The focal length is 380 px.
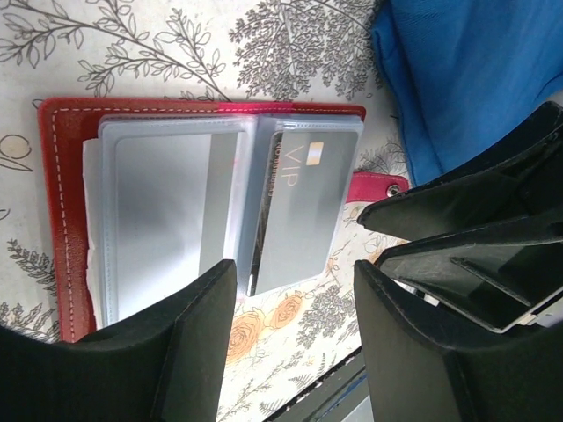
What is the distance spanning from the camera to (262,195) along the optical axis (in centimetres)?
16.6

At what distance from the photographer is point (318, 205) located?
195mm

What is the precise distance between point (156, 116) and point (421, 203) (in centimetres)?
14.2

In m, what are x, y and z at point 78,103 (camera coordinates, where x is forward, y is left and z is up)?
(0.114, 0.060, 0.032)

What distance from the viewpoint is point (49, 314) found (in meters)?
0.138

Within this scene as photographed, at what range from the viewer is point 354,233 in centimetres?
27.7

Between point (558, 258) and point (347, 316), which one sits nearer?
point (558, 258)

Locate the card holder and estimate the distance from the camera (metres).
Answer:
(173, 211), 0.143 metres

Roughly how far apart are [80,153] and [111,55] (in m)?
0.031

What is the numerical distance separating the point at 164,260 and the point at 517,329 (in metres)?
0.182

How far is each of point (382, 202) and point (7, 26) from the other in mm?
167

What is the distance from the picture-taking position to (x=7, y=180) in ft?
0.365

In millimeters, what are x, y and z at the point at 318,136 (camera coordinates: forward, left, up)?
(172, -17, 34)

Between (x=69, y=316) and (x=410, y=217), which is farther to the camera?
(x=410, y=217)

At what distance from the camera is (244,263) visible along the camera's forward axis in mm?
183

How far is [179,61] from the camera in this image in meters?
0.131

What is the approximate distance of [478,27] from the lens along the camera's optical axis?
20.5 cm

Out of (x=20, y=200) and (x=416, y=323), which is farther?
(x=20, y=200)
